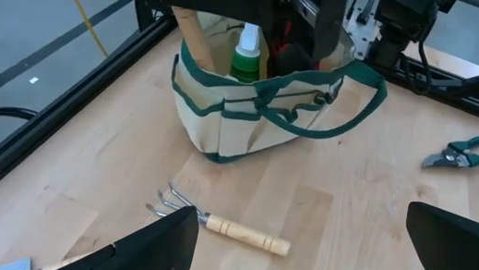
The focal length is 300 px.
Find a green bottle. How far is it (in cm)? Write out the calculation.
Pixel: (245, 61)
Edge pixels: (234, 51), (259, 53)
Apparent size = sqrt((259 - 234)**2 + (53 - 51)**2) = 25 px
True size ~ 2.7 cm
Depth = focal length * true size / apparent size = 300 * 2.7 / 25 = 32.4 cm
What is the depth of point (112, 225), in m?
0.311
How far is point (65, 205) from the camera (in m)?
0.313
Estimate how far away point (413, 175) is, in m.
0.428
